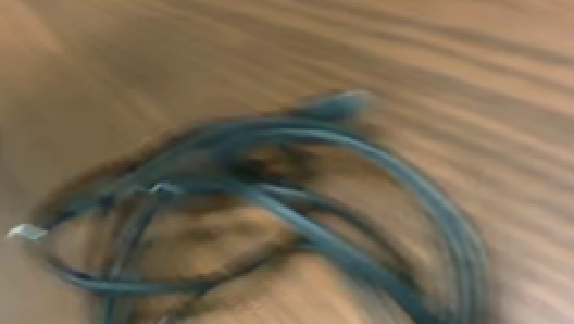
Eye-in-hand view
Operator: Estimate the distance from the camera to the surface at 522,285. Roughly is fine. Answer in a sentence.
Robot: The surface at 522,285 lies at roughly 0.23 m from the camera.
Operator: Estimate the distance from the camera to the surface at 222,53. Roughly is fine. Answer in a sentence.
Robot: The surface at 222,53 lies at roughly 0.33 m from the camera.
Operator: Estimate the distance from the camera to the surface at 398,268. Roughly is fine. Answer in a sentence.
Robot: The surface at 398,268 lies at roughly 0.25 m from the camera.
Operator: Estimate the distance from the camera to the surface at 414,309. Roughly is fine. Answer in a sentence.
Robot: The surface at 414,309 lies at roughly 0.24 m from the camera.
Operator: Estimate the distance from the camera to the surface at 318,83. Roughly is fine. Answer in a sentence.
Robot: The surface at 318,83 lies at roughly 0.30 m from the camera.
